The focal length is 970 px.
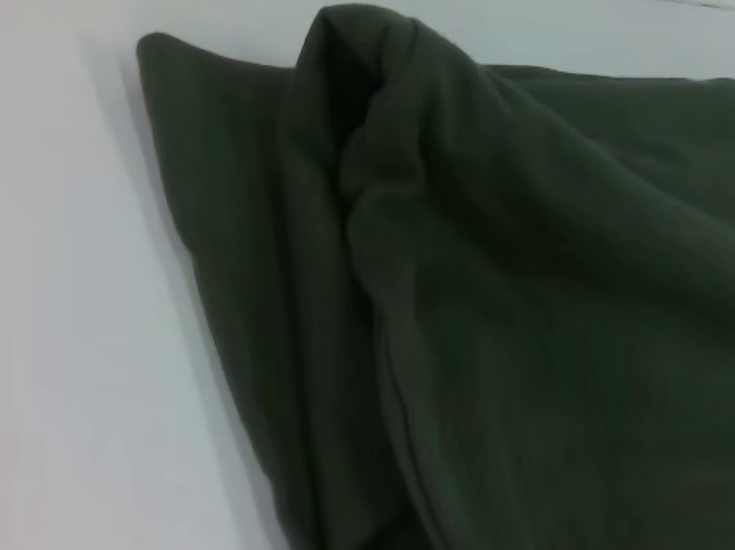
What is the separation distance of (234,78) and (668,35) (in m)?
0.196

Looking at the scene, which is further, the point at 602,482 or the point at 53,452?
the point at 602,482

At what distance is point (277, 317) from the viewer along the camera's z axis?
235 mm

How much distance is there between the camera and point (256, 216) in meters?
0.248

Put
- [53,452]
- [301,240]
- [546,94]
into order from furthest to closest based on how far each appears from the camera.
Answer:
[546,94]
[301,240]
[53,452]

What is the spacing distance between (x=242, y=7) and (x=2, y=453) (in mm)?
158

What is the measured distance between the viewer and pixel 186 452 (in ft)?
0.693

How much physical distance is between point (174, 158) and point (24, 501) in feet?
0.316

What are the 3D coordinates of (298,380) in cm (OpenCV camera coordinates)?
(-1.6, 2.5, 22.9)

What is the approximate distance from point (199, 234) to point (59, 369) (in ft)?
0.164

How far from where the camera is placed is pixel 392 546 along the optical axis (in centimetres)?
21.4

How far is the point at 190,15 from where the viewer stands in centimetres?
28.5

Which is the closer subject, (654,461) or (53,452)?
(53,452)

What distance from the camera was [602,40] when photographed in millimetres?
364

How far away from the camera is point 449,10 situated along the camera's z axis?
335 millimetres

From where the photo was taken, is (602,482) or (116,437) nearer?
(116,437)

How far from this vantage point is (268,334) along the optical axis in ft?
0.759

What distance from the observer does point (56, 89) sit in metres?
0.251

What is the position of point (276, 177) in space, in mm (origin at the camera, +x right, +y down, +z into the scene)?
(-24, -26, 259)

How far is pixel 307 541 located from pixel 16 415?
0.067m

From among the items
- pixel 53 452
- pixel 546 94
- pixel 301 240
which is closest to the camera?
pixel 53 452

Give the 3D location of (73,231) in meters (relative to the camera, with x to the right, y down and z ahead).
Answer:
(-0.069, -0.010, 0.230)

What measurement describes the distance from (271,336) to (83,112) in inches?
3.07
